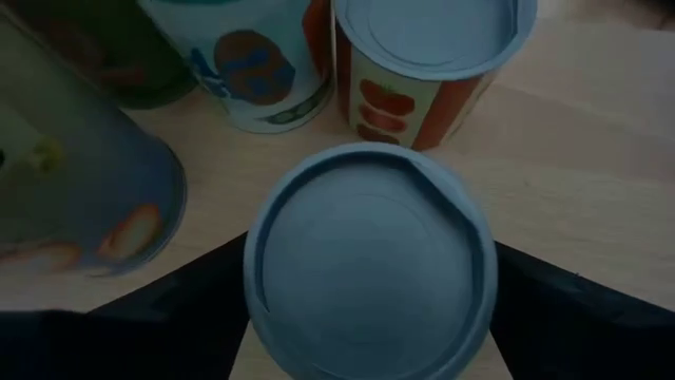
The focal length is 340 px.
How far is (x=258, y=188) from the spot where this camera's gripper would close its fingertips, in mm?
66

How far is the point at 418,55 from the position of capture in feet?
0.35

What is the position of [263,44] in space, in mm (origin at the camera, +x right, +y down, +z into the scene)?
(-24, -45, 104)

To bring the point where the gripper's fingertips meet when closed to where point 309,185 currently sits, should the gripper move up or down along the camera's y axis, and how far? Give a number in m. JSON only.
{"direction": "up", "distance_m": 0.021}

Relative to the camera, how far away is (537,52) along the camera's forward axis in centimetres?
16.9

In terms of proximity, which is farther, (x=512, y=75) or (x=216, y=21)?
(x=512, y=75)

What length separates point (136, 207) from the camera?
0.12 metres

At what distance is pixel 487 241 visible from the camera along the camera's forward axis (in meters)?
0.09

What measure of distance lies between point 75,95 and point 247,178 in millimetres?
71

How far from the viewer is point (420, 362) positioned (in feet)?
0.27

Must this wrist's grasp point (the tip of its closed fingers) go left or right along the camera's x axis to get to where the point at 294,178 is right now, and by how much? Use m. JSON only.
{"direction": "left", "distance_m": 0.022}

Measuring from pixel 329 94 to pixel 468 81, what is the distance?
0.07 metres

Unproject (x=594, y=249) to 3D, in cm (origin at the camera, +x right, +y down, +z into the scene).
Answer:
(10.7, 2.4, 14.2)

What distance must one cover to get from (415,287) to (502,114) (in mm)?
111

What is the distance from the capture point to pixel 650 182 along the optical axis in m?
0.15

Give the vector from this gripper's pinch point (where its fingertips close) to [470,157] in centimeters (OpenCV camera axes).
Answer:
(4.9, -3.5, 4.5)

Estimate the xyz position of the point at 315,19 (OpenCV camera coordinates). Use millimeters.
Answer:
(-8, -56, 109)

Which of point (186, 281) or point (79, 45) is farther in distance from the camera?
point (79, 45)

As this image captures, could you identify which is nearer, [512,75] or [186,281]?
[186,281]

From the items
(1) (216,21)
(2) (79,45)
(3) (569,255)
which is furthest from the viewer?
(3) (569,255)

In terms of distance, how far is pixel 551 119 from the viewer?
15.9 cm

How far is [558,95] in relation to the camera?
0.16 m

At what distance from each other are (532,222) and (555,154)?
3.5 cm

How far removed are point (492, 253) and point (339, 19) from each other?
0.273 feet

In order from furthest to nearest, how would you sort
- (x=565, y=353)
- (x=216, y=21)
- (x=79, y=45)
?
(x=79, y=45) → (x=216, y=21) → (x=565, y=353)

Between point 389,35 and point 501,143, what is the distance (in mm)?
80

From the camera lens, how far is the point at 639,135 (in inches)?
6.13
